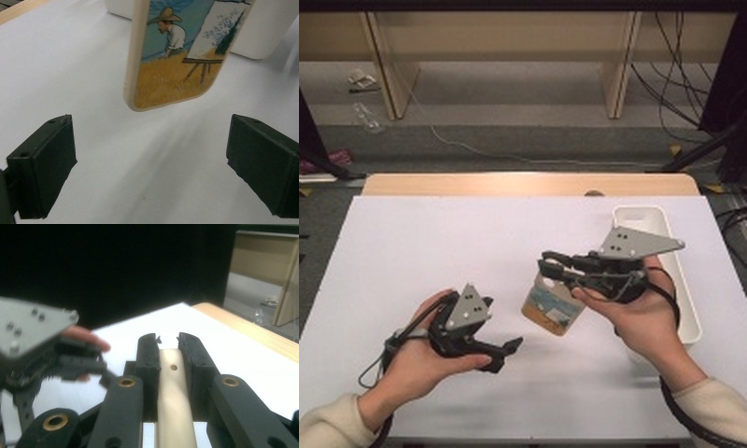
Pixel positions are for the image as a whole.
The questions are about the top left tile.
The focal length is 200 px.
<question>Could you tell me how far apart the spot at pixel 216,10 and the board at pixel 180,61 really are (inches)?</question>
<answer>The direct distance between the spot at pixel 216,10 and the board at pixel 180,61 works out to 1.4 in.</answer>
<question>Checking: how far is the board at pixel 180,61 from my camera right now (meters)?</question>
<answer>The board at pixel 180,61 is at a depth of 0.137 m.</answer>
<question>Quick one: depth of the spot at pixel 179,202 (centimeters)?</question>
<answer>In this image, the depth of the spot at pixel 179,202 is roughly 16.5 cm.</answer>
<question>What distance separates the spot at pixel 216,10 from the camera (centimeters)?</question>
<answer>The spot at pixel 216,10 sits 12.4 cm from the camera.</answer>
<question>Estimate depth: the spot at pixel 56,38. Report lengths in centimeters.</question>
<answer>Measured from the camera, the spot at pixel 56,38 is 30.2 cm away.</answer>
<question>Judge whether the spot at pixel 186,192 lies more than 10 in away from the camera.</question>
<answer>No</answer>
